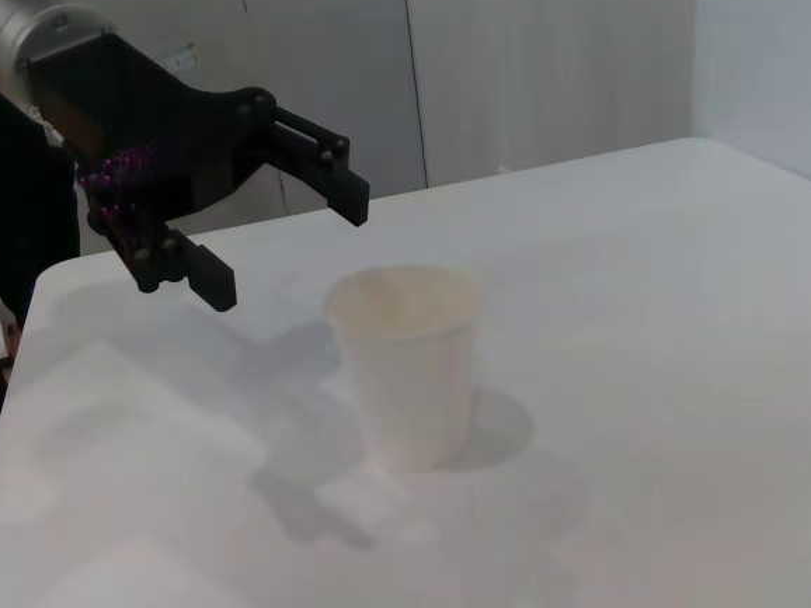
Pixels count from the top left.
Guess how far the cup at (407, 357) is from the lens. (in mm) 375
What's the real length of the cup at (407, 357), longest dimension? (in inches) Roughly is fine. 4
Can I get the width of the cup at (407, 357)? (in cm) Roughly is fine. 6
